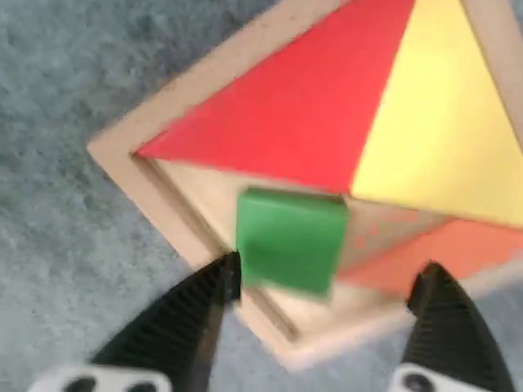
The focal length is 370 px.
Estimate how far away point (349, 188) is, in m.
0.12
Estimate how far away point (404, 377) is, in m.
0.07
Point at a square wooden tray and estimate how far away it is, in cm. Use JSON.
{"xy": [302, 331], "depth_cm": 16.3}
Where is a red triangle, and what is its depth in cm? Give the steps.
Location: (291, 122)
Endpoints: (264, 60), (349, 184)
Apparent size = sqrt((349 - 264)^2 + (184 - 60)^2) = 150 px
Real size ≈ 4.8 cm
Distance from the camera = focal length * real size / apparent size = 370 * 4.8 / 150 = 11.8 cm
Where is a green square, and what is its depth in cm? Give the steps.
Location: (289, 233)
Endpoints: (236, 234), (340, 248)
Apparent size = sqrt((340 - 236)^2 + (248 - 234)^2) = 105 px
Real size ≈ 3.7 cm
Distance from the camera = focal length * real size / apparent size = 370 * 3.7 / 105 = 13.0 cm
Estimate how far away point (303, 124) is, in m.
0.12
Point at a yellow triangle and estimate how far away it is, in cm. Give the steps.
Location: (442, 153)
Endpoints: (436, 209), (469, 25)
Apparent size = sqrt((469 - 436)^2 + (209 - 25)^2) = 187 px
Real size ≈ 5.8 cm
Distance from the camera = focal length * real size / apparent size = 370 * 5.8 / 187 = 11.5 cm
